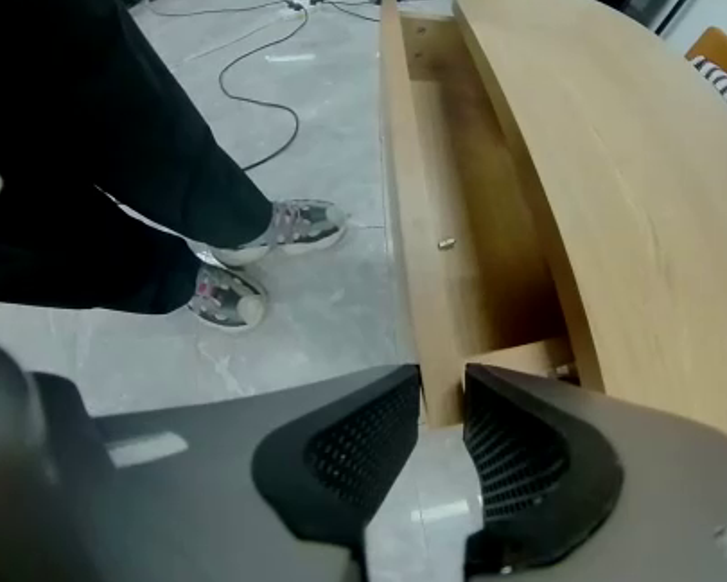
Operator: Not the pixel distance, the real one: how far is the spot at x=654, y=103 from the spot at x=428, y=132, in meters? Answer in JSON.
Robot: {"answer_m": 0.216}
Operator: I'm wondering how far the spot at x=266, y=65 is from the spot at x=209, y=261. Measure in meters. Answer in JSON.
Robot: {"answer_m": 0.698}
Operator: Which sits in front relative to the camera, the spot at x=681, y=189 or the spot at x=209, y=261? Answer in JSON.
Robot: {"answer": "spot at x=681, y=189"}
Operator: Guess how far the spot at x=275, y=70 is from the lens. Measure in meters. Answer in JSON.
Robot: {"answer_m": 0.739}
